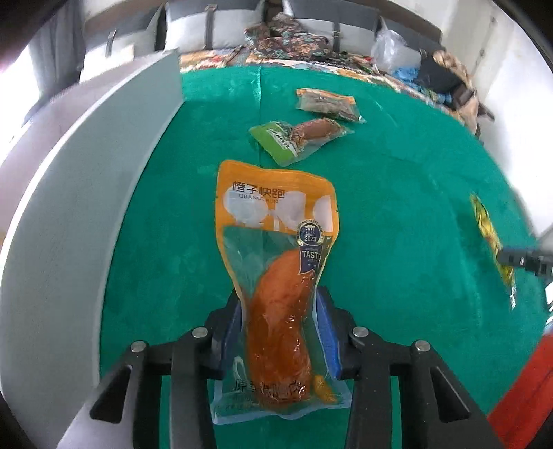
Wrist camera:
How far back from the lens is the point at <364, 404> (cm)? Return JSON.
Answer: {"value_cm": 4.2}
Looking at this photo, what's the depth of the green cloth @ <397, 207> (cm)? Return JSON.
Answer: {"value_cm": 19.2}
Please determine whether the orange snack pouch @ <276, 241> is closer to the camera than the green-labelled pouch @ <297, 137>. Return JSON.
Answer: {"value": true}
Find the depth of the orange-edged pouch @ <328, 103>. (in cm) Return JSON.
Answer: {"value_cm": 26.1}
